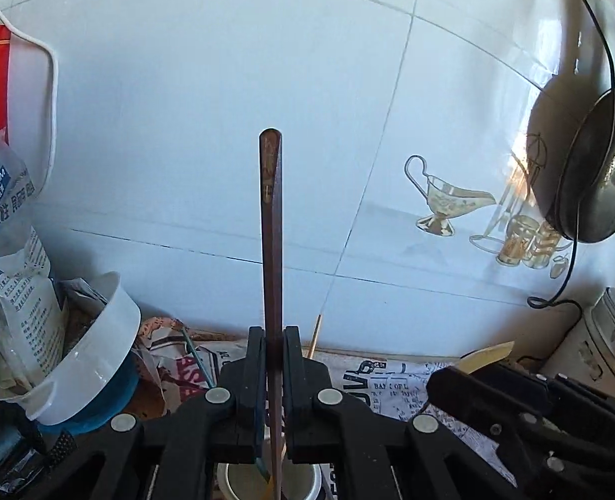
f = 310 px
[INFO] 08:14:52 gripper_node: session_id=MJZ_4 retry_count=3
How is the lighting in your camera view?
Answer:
The light is uneven, with a bright, bluish wall, a warm glare at the upper right and darker areas along the bottom.
Okay, the point at 494,323 versus the point at 250,134: which one's closer to the camera?
Answer:
The point at 250,134.
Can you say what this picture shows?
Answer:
It shows black gripper jaws around a long dark brown stick, held upright in front of a pale tiled wall in a cluttered kitchen-like area.
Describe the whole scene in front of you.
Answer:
Black gripper jaws are around a tall dark brown stick above a light-coloured, round container, with a white tiled wall behind. On the left are a white bowl, a blue item and some plastic and printed paper, while printed sheets cover the surface at the back. On the right, the tiles have a picture of a sauce boat and jars, and a round metal pan hangs near a dark cable.
Given 2 inches, is the point located at 270,247 nearer the camera than that? Yes or no?
Answer:
No.
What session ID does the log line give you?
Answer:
MJZ_4
How much distance separates the camera from the point at 483,62? Report lengths in inches.
Answer:
About 9.1 inches.
